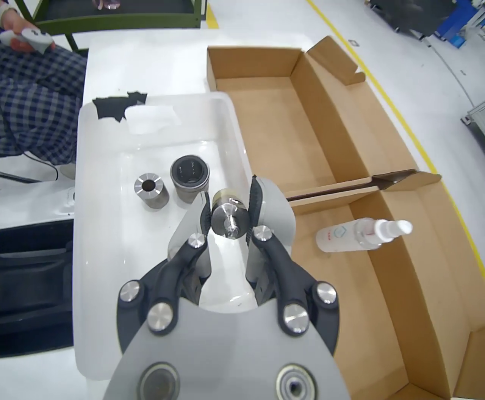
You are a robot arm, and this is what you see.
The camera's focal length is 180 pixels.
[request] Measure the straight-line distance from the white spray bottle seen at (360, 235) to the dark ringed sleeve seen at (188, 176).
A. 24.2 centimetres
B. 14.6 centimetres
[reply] A
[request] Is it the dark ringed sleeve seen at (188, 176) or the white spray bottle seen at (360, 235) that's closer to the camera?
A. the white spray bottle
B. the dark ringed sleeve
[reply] A
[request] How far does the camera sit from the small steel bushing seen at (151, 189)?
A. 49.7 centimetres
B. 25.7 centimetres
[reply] B
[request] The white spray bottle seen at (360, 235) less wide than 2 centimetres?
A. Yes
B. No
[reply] B
